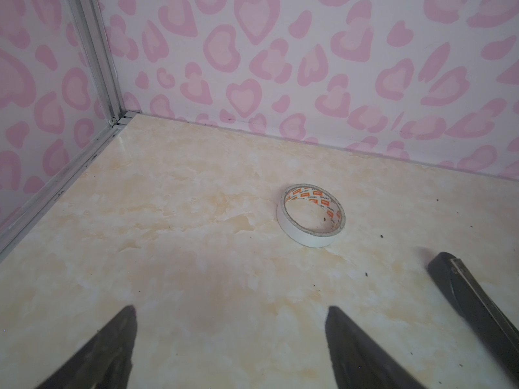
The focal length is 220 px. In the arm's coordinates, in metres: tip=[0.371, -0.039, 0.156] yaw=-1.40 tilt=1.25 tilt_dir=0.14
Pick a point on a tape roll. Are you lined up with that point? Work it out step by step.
Tape roll: at (309, 192)
Going straight down, the gripper lands at: (212, 375)
Error right in the picture ~ 0.142 m
Error up in the picture ~ 0.209 m
Picture right, in the arm's axes = (cos(yaw), sin(yaw)) = (cos(-1.40), sin(-1.40)) = (0.170, -0.985)
Picture up, in the arm's axes = (-sin(yaw), cos(yaw)) = (0.985, 0.170)
Move = error right * picture right + error up * picture up = 0.142 * (0.170, -0.985) + 0.209 * (0.985, 0.170) = (0.230, -0.104) m
Goal = tip + move = (0.371, -0.039) + (0.230, -0.104) = (0.601, -0.143) m
Distance to move = sqrt(0.230**2 + (-0.104)**2) = 0.252 m
Lined up (within 0.02 m)? 0.252 >= 0.02, so no
